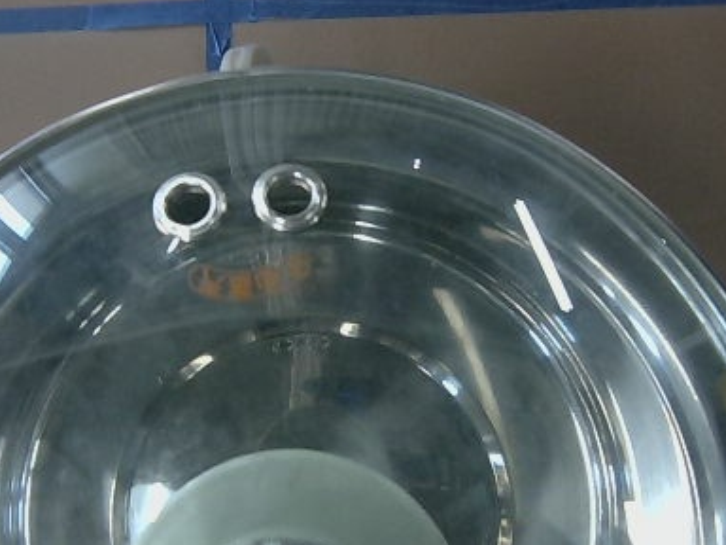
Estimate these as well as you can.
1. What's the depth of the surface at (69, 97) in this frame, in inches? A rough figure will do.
About 14in.
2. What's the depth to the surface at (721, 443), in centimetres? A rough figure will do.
About 20cm.
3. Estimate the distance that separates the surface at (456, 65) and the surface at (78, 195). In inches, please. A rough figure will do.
About 7in.
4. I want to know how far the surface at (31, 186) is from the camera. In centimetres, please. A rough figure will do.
About 20cm.
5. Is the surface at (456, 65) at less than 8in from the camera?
No.
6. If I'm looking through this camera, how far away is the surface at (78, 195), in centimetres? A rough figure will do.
About 21cm.
